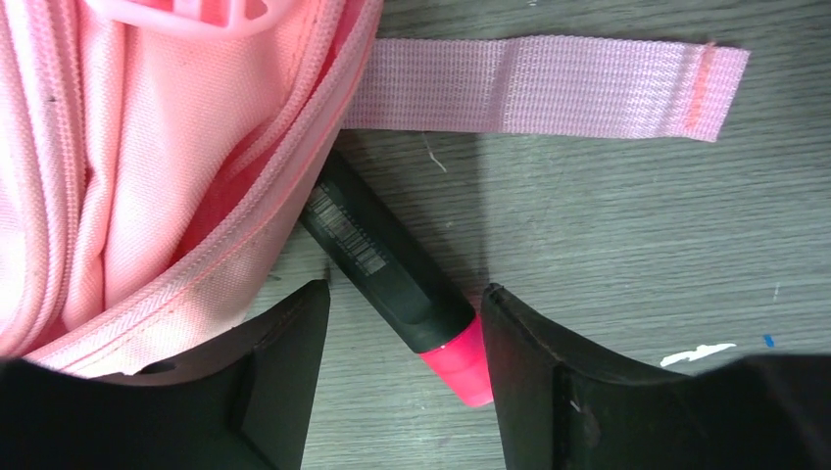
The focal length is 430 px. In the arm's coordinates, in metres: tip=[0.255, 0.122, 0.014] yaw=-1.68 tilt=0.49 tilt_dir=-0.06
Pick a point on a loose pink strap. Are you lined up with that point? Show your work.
Loose pink strap: pixel (548, 88)
Spot straight below the gripper: (401, 291)
Error right in the picture ≈ 0.043 m
Error up in the picture ≈ 0.067 m
Picture right, in the arm's axes = (cos(yaw), sin(yaw)) = (cos(-1.68), sin(-1.68)) = (-0.109, -0.994)
Picture up, in the arm's axes = (-sin(yaw), cos(yaw)) = (0.994, -0.109)
Move = error right · picture right + error up · picture up = 0.043 · (-0.109, -0.994) + 0.067 · (0.994, -0.109) = (0.062, -0.050) m
Target = tip + move = (0.255, 0.122) + (0.062, -0.050) = (0.317, 0.072) m
Distance to move = √(0.062² + (-0.050)²) = 0.080 m
Lined up (within 0.02 m)? 0.080 ≥ 0.02, so no
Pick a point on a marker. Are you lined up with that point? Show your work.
Marker: pixel (392, 269)
Spot straight below the gripper: (401, 291)
Error right in the picture ≈ -0.002 m
Error up in the picture ≈ 0.013 m
Picture right, in the arm's axes = (cos(yaw), sin(yaw)) = (cos(-1.68), sin(-1.68)) = (-0.109, -0.994)
Picture up, in the arm's axes = (-sin(yaw), cos(yaw)) = (0.994, -0.109)
Move = error right · picture right + error up · picture up = -0.002 · (-0.109, -0.994) + 0.013 · (0.994, -0.109) = (0.013, 0.001) m
Target = tip + move = (0.255, 0.122) + (0.013, 0.001) = (0.268, 0.123) m
Distance to move = √(0.013² + 0.001²) = 0.013 m
Lined up (within 0.02 m)? 0.013 < 0.02, so yes
